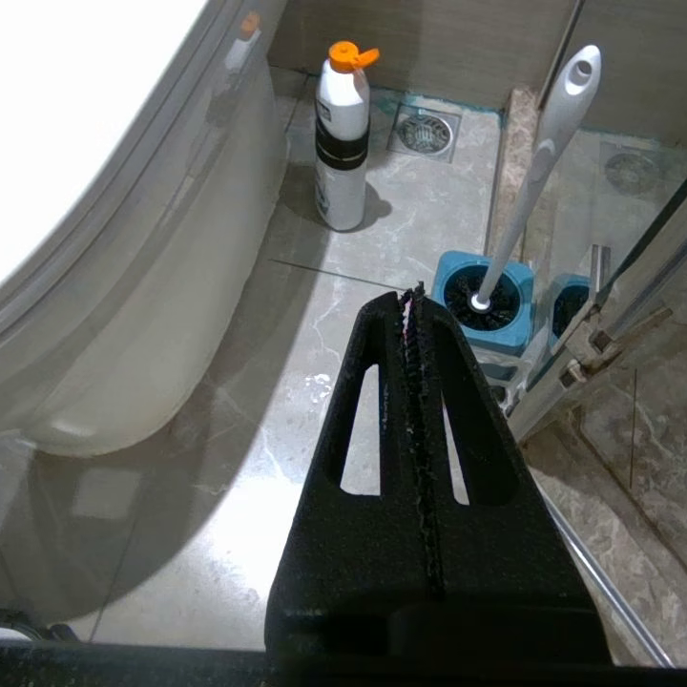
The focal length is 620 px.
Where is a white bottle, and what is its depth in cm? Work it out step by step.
Pixel: (342, 101)
Edge pixels: (316, 133), (368, 138)
Size in pixels = sqrt((368 - 316)^2 + (138 - 133)^2) = 52 px
True size: about 5.7 cm
Distance = focal length * true size / size in pixels = 620 * 5.7 / 52 = 68.0 cm
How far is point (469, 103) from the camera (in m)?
0.930
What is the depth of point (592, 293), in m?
0.430
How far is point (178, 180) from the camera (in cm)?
42.1
